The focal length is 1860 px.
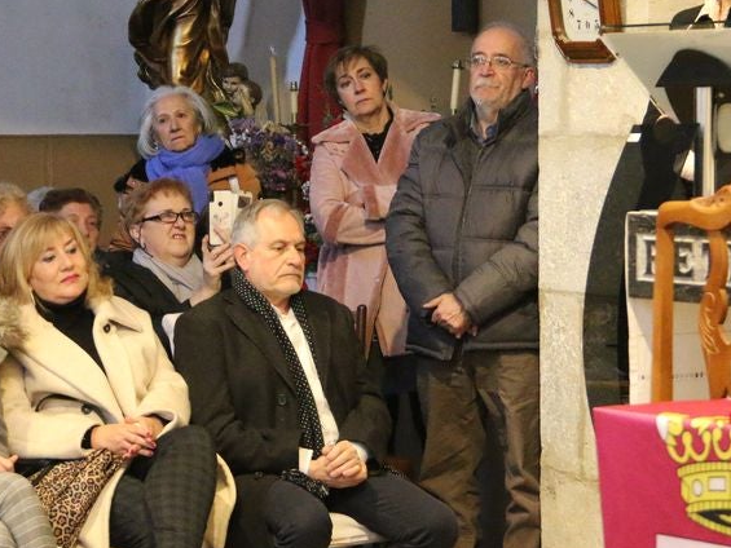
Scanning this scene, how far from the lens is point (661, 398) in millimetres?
2813

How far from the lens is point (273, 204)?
4512mm

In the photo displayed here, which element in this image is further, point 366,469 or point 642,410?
point 366,469

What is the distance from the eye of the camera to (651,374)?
2.99 m

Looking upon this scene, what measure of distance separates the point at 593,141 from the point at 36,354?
143 centimetres

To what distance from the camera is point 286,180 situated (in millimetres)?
6703

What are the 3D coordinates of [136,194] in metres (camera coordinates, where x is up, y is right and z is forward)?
(0.23, -0.67, 5.44)

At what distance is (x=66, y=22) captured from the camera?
976cm

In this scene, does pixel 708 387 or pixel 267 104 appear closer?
pixel 708 387

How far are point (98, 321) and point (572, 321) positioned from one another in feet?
3.79

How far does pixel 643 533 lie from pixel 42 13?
25.4 ft

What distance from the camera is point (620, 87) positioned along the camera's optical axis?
4.42 m

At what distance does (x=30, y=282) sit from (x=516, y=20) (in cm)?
329

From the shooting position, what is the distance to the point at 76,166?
9.80 m

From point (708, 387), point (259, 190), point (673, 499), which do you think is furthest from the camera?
point (259, 190)

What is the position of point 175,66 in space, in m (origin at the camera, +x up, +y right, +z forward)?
(0.96, -0.88, 8.60)

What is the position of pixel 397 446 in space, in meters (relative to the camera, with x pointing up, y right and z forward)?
(-0.51, 0.10, 5.54)

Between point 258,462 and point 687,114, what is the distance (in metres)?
1.63

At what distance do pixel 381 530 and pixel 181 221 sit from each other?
128 centimetres

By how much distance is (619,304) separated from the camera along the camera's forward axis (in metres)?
4.14

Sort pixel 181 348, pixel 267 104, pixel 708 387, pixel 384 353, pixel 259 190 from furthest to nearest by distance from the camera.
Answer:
pixel 267 104
pixel 259 190
pixel 384 353
pixel 181 348
pixel 708 387

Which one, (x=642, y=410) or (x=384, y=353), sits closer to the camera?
(x=642, y=410)

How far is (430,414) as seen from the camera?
491 centimetres
